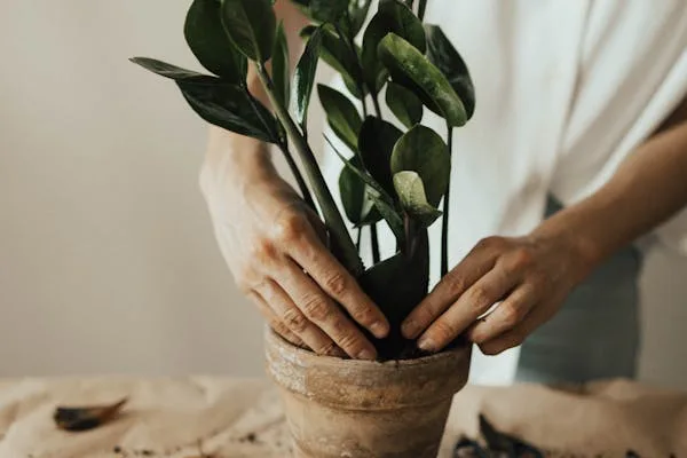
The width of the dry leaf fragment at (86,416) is 1.9 centimeters.
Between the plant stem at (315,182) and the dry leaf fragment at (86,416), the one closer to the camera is the plant stem.
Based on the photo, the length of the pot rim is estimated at 14.1 centimeters.
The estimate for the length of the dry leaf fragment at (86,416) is 6.0 centimeters.
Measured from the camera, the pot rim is 81.9 centimeters away.
